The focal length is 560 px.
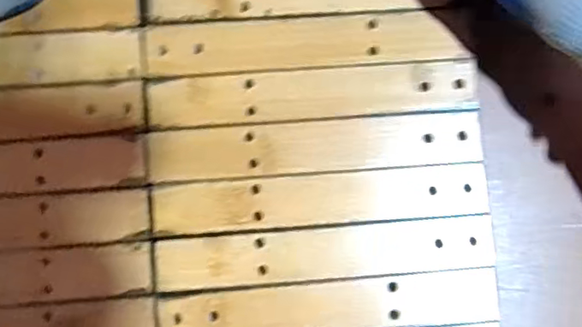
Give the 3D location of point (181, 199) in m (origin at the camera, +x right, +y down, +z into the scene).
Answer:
(-0.058, 0.019, 0.297)

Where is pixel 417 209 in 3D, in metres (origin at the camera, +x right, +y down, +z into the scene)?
(0.068, 0.025, 0.302)

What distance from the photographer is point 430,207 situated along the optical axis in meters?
0.302

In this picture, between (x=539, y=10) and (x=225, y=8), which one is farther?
(x=225, y=8)

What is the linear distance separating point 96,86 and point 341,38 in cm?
13.5

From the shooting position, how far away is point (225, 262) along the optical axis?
29.5cm

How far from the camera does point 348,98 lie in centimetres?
30.6

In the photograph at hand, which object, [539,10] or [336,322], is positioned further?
[336,322]

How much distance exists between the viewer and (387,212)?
0.301m

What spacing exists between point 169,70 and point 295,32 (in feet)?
0.237

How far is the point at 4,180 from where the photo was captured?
0.295 meters

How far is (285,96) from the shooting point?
305 millimetres

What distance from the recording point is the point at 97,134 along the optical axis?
0.975 feet

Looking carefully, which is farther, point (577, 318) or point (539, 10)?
point (577, 318)

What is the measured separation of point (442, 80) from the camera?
0.308 metres

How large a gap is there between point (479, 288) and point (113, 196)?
0.203 m

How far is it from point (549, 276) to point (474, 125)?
0.324 ft

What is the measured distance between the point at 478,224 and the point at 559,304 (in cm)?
7.1

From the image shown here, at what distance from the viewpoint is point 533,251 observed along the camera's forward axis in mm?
320

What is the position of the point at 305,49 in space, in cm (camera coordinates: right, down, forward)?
(0.8, -6.3, 30.7)

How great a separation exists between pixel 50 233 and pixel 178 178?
0.240ft
